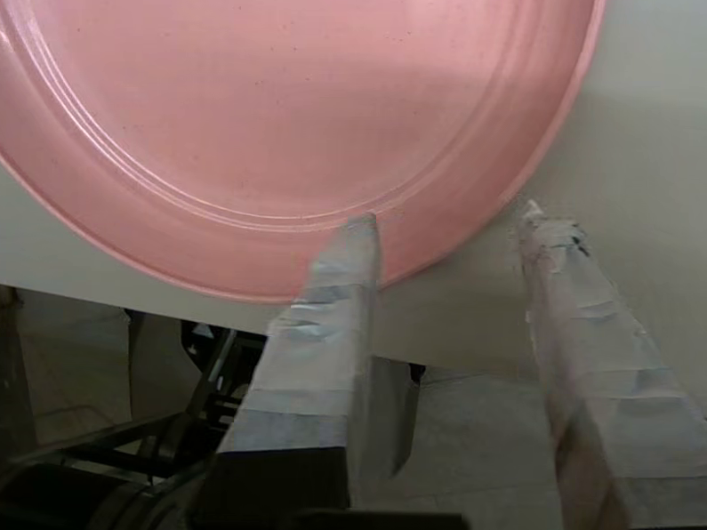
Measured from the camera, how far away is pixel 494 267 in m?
0.191

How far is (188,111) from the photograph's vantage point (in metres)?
0.192

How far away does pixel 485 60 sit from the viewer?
6.33 inches

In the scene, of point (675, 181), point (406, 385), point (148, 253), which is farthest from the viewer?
point (406, 385)

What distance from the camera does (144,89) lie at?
191 millimetres

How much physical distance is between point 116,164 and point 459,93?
0.385 feet

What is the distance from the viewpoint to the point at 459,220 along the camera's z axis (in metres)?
0.167

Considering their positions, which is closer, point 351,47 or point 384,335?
point 351,47

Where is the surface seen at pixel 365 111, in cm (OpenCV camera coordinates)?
(0.4, -4.8, 17.8)

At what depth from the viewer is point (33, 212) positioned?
22.4 cm

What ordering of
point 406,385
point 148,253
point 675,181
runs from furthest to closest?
point 406,385, point 148,253, point 675,181

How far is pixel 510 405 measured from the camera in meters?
1.358

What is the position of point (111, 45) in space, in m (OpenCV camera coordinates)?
(-0.076, -0.069, 0.187)

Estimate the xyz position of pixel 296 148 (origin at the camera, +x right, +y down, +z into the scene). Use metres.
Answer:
(-0.018, -0.038, 0.188)

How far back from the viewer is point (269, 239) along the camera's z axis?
0.201 m

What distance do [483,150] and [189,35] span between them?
0.097 m

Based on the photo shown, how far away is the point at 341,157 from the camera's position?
186mm

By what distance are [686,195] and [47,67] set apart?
0.678 ft

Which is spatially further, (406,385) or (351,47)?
(406,385)

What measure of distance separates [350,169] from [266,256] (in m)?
0.042

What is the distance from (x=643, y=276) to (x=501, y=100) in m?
0.076

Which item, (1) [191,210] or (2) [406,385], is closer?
(1) [191,210]

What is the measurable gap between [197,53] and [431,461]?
1472mm
